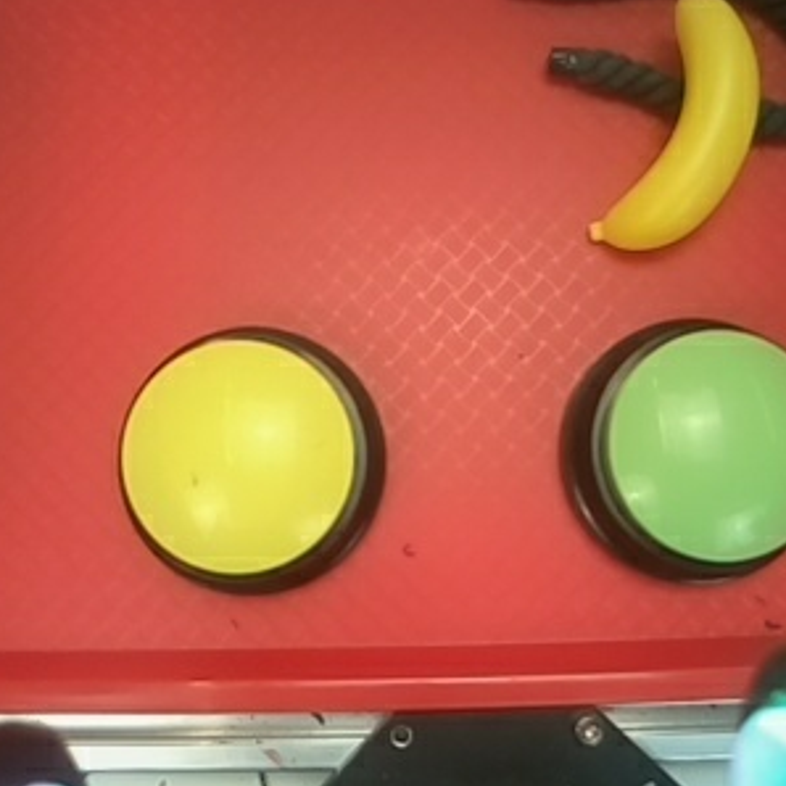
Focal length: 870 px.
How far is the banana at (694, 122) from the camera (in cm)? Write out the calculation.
Actual size ≈ 8.2 cm
Edges: (646, 249), (737, 13)
Size in the image = sqrt((737 - 646)^2 + (249 - 13)^2) = 253 px
Distance from the camera = focal length * actual size / size in the image = 870 * 8.2 / 253 = 28.2 cm
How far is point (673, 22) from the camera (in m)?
0.31
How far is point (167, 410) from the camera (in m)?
0.27
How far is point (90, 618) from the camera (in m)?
0.30
